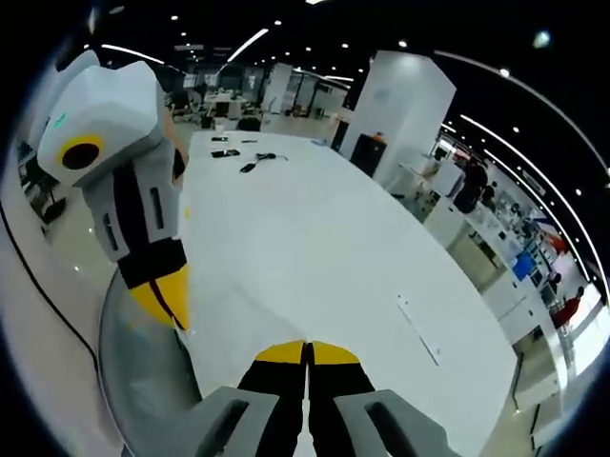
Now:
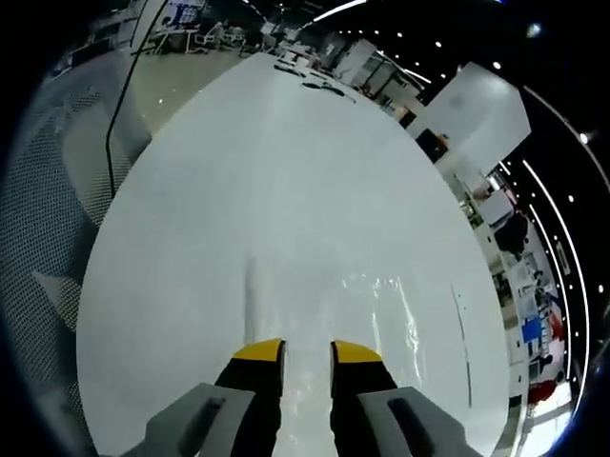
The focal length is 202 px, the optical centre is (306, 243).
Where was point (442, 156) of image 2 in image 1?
[383, 154]
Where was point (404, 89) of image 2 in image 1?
[331, 95]
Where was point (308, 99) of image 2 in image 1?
[249, 189]
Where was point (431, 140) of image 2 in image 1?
[368, 142]
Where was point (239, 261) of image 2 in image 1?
[255, 334]
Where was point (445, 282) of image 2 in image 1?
[381, 293]
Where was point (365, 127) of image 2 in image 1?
[298, 189]
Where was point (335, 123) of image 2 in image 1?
[274, 207]
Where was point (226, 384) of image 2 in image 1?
on the gripper
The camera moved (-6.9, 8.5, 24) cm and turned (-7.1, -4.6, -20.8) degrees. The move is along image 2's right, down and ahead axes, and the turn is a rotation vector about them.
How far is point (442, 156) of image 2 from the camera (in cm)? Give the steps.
Match in image 1: (383, 154)
Lens distortion: too large to triangulate
Depth ≈ 202.3 cm
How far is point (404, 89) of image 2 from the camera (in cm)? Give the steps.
Match in image 1: (331, 95)
Lens distortion: too large to triangulate
Depth ≈ 399.9 cm
